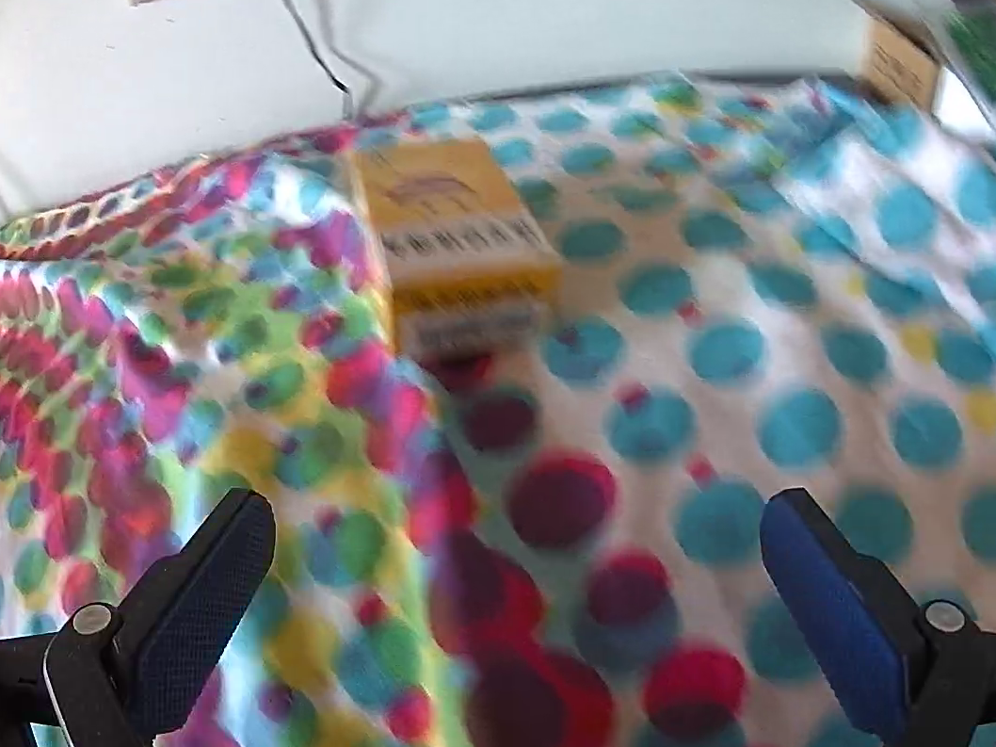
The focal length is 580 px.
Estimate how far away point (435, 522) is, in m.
0.14
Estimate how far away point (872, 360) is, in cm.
15.1
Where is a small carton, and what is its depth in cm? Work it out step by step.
Position in the image: (469, 262)
Edge pixels: (381, 262), (537, 223)
Apparent span = √((537 − 381)² + (262 − 223)²) = 161 px
Actual span ≈ 4.7 cm
Depth = focal length × actual span ÷ apparent span = 580 × 4.7 ÷ 161 = 16.9 cm
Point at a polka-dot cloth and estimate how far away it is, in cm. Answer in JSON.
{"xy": [516, 666], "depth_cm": 11.1}
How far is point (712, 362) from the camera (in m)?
0.16
